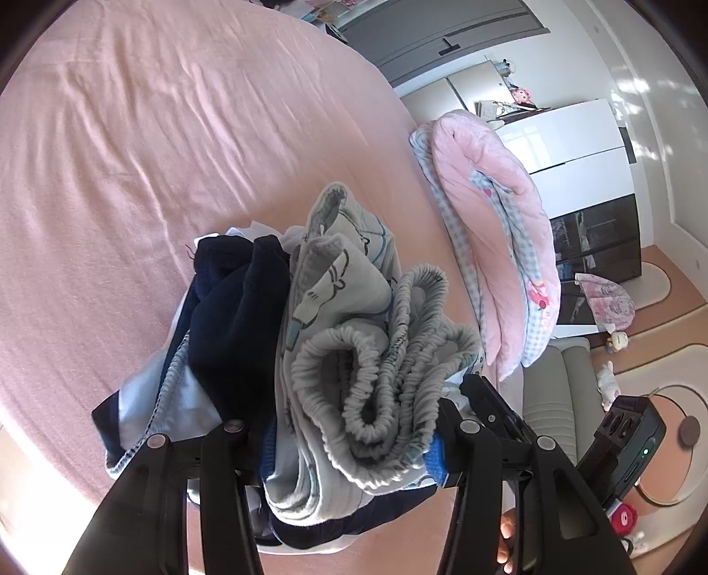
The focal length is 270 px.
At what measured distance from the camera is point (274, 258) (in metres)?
0.096

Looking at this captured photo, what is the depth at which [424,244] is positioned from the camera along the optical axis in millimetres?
577

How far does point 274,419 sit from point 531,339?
1.022 metres

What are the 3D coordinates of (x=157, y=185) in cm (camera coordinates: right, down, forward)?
(-13.4, -8.0, 13.9)

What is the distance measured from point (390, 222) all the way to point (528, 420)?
4.300 ft

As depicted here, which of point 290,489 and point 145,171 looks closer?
point 290,489

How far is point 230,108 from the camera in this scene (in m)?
0.202

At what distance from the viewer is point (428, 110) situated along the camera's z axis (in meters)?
1.598

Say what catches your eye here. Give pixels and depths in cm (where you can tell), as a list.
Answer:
- dark navy garment [239,309]: 8.9 cm
- pink bed [132,176]

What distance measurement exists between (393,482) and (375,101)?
852 millimetres

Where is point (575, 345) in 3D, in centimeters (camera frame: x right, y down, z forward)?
(149.9, 29.3, 133.2)

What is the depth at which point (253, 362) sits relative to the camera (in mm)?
89

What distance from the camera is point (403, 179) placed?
590 mm

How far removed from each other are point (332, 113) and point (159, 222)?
38.5 centimetres

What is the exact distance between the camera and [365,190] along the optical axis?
1.324 ft

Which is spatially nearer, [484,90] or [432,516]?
[432,516]

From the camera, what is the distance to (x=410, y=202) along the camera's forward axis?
575 mm

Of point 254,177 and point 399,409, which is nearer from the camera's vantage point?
point 399,409
